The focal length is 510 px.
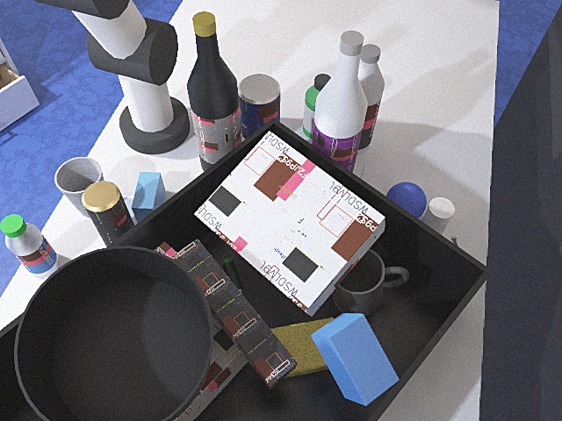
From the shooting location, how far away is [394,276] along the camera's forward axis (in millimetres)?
800

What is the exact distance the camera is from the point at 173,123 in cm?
92.5

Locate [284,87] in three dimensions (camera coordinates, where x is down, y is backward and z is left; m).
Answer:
(-0.249, -1.030, -0.006)

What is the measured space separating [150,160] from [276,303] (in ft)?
1.178

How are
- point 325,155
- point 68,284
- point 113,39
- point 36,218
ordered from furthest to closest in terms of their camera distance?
point 36,218 → point 325,155 → point 113,39 → point 68,284

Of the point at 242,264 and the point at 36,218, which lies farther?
the point at 36,218

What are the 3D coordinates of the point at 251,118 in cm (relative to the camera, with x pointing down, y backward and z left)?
(-16.0, -88.9, 5.1)

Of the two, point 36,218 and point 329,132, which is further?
point 36,218

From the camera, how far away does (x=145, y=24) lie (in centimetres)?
75.1

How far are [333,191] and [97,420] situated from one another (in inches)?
15.67

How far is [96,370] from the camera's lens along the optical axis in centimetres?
61.9

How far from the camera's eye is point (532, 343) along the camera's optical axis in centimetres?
90.6

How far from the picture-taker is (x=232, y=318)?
0.620 m

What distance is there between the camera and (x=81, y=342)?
62.9 centimetres

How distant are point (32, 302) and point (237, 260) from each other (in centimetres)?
33.5

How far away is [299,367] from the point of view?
69.4 cm

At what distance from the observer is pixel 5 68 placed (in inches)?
70.58

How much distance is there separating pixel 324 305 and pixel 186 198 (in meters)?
0.261

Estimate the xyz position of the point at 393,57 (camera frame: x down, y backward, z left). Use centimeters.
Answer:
(-32.6, -108.6, -24.0)

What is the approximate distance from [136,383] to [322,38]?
815 millimetres

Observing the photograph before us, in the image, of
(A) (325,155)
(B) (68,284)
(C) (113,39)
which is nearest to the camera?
(B) (68,284)

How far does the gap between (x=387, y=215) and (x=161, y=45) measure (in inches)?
16.80
